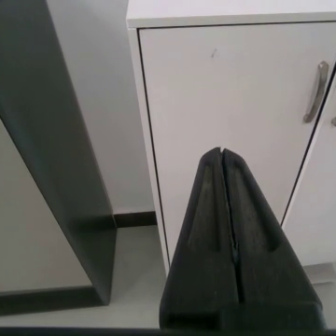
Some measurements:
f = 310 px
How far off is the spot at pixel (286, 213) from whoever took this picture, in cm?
64.8 cm.
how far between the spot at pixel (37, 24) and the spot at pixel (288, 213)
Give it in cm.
60.1 cm.
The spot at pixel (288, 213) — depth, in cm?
64.8 cm.
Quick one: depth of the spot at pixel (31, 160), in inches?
19.1 in.
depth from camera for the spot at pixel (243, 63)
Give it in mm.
400 mm.
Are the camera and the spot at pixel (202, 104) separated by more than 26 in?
Nope.
